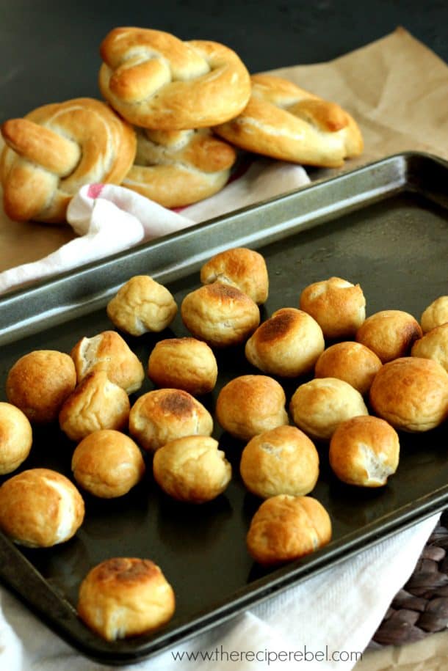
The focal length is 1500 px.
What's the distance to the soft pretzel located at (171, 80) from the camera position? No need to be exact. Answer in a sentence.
Relative to the camera, the soft pretzel located at (171, 80) sits at a depth of 1.06 meters.
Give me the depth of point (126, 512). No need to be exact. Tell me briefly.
Point (126, 512) lies at roughly 0.81 meters from the camera.
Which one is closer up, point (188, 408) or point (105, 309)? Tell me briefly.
Depth-wise, of point (188, 408) and point (105, 309), the nearer is point (188, 408).
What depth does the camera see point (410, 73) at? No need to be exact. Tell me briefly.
The camera sees point (410, 73) at a depth of 1.23 meters.
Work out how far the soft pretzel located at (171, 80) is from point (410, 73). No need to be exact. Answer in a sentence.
Taking depth into account, the soft pretzel located at (171, 80) and point (410, 73) are 0.26 meters apart.
